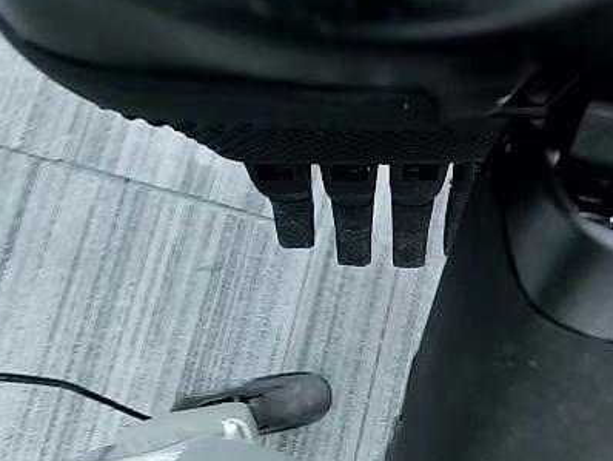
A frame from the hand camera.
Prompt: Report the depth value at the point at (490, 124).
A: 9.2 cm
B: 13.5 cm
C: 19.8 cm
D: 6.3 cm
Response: D: 6.3 cm

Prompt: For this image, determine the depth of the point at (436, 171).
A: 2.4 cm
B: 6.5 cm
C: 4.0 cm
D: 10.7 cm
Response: D: 10.7 cm

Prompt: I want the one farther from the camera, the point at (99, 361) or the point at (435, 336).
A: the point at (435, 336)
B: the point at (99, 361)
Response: B: the point at (99, 361)

